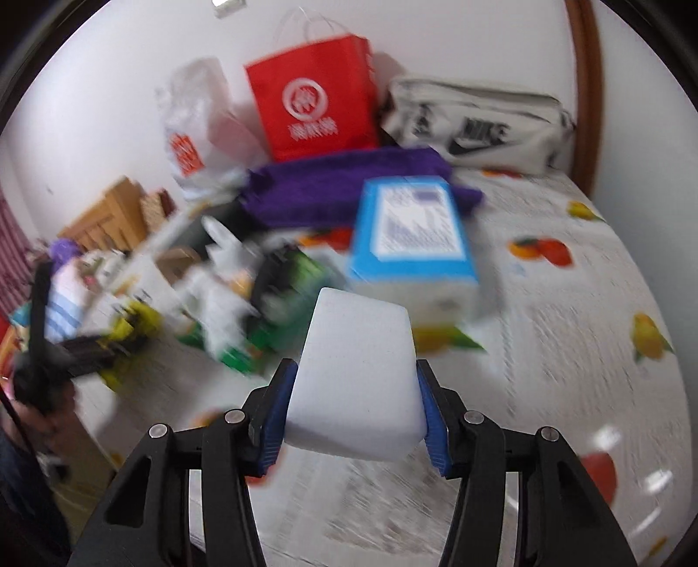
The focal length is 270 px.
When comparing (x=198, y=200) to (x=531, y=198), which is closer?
(x=531, y=198)

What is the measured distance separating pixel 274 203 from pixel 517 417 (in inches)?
17.29

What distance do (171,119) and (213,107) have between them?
108 mm

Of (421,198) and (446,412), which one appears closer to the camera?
(446,412)

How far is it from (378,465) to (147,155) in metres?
1.098

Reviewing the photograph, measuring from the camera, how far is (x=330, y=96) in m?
0.392

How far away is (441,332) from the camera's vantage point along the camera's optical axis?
202 mm

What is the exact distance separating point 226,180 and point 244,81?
285 mm

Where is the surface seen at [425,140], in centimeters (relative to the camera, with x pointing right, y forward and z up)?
(12.7, 40.8, 27.9)

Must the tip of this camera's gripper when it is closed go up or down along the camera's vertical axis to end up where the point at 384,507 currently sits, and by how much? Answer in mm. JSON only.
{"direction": "down", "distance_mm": 85}

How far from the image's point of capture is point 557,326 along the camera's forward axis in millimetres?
179

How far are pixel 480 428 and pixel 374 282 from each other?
12.4cm

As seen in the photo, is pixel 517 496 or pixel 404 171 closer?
pixel 517 496

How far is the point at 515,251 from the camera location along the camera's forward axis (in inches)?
9.92

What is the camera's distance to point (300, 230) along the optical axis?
343mm

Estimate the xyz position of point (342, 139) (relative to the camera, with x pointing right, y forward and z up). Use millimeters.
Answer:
(-24, 455, 303)

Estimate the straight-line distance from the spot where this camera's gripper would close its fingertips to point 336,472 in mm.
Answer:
74

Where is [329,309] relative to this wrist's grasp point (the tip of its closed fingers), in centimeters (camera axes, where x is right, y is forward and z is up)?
(-1.4, 0.2, 3.0)

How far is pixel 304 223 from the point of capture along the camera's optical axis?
1.096 ft

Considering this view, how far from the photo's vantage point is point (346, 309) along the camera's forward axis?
0.132m

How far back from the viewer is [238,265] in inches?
10.01

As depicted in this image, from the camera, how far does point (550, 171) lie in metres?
0.410

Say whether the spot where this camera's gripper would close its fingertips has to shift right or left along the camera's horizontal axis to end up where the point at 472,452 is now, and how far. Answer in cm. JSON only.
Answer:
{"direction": "right", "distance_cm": 3.2}

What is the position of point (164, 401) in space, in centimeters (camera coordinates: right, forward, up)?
(-17.9, 19.1, -9.7)

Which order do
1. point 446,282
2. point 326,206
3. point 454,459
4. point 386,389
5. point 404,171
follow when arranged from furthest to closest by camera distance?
point 404,171 > point 326,206 > point 446,282 > point 386,389 > point 454,459

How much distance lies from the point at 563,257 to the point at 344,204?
266 mm

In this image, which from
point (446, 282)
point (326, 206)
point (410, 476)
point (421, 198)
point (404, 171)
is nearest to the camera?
point (410, 476)
